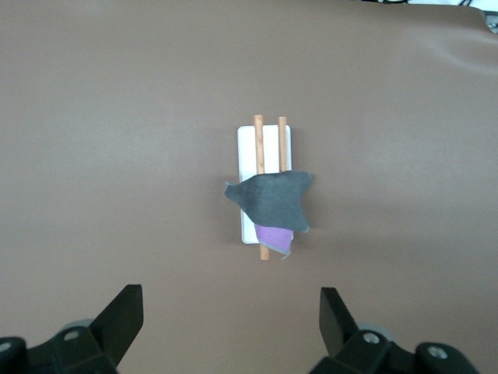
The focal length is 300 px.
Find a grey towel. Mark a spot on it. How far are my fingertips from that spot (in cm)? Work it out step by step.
Where the fingertips would meet: pixel (232, 304), depth ~ 16.4 cm
Grey towel: pixel (268, 198), depth ~ 48.9 cm
Ahead = object depth - fingertip depth = 48.9 - 16.4 = 32.5 cm
Right of the fingertips ~ 3.8 cm
Down from the fingertips ~ -4.9 cm
Distance = sqrt(ahead**2 + right**2 + down**2) = sqrt(32.5**2 + 3.8**2 + (-4.9)**2) = 33.1 cm
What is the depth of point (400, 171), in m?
0.629
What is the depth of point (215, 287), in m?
0.639
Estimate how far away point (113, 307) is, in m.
0.126
